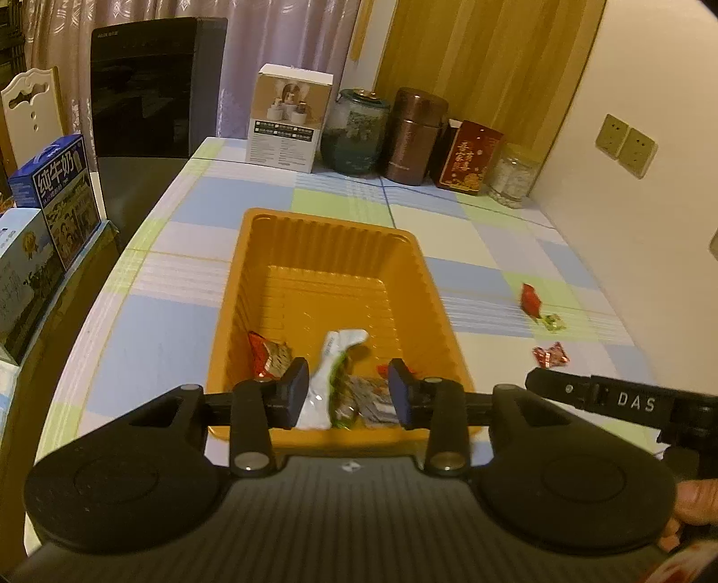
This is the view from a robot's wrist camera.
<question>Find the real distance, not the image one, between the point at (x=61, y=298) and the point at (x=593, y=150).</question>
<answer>1322 millimeters.</answer>
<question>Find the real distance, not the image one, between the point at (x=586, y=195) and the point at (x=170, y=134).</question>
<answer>1035 millimeters.</answer>
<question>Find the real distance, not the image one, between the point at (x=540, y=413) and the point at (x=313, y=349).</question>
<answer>277 millimeters.</answer>
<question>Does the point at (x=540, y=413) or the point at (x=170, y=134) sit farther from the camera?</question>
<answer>The point at (x=170, y=134).</answer>
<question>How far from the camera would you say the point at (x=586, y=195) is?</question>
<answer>630 millimeters.</answer>
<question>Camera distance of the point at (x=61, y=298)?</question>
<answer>584 millimeters.</answer>
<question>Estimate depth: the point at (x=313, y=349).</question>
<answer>338 millimeters.</answer>
